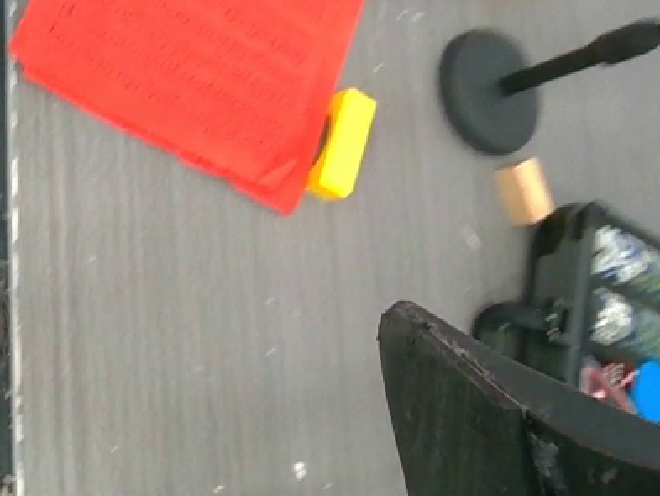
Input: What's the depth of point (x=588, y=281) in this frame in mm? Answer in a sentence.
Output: Point (x=588, y=281) appears at a camera distance of 613 millimeters.
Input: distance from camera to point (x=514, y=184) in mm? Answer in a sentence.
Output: Point (x=514, y=184) has a depth from the camera of 641 millimeters.
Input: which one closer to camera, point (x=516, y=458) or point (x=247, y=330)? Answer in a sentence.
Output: In this photo, of point (x=516, y=458) and point (x=247, y=330), the one closer to the camera is point (x=516, y=458).
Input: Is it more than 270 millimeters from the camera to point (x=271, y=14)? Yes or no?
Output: Yes
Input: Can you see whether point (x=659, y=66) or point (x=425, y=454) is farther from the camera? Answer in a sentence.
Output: Out of point (x=659, y=66) and point (x=425, y=454), the one further from the camera is point (x=659, y=66).
